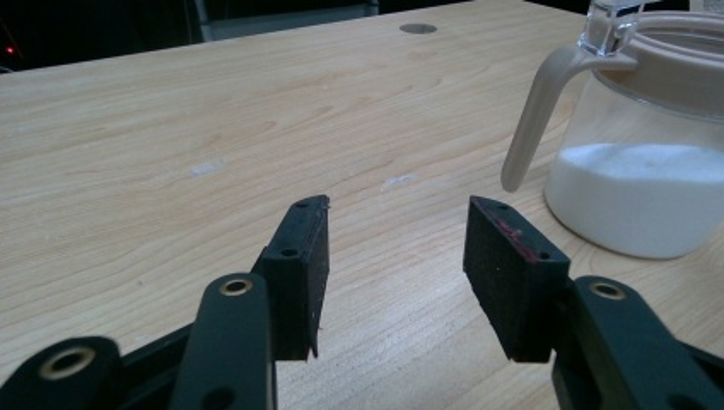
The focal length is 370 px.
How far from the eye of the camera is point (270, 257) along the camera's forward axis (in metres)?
0.074

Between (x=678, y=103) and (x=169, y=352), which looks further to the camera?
(x=678, y=103)

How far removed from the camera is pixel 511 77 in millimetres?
357

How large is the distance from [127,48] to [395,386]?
1.546 metres

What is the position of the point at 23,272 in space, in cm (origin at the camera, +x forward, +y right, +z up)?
(17.7, -16.4, -3.2)

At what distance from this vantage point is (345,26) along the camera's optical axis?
0.495m

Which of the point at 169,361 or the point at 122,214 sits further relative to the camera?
the point at 122,214

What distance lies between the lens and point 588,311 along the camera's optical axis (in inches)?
2.40

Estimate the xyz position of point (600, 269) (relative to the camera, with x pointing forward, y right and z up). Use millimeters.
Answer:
(177, 114, -30)

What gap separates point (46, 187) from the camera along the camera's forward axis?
0.749 feet

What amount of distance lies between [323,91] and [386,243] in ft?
0.636

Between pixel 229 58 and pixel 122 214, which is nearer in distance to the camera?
pixel 122 214

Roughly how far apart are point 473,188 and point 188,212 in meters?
0.167

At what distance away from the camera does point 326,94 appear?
32.9cm

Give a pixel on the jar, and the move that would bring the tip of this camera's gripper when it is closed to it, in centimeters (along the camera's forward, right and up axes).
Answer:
[641, 161], offset (4.4, 11.0, 2.6)

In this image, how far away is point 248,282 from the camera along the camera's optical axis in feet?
0.232

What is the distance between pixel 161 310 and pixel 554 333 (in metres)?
0.155

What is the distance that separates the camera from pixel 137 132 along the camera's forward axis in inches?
10.99
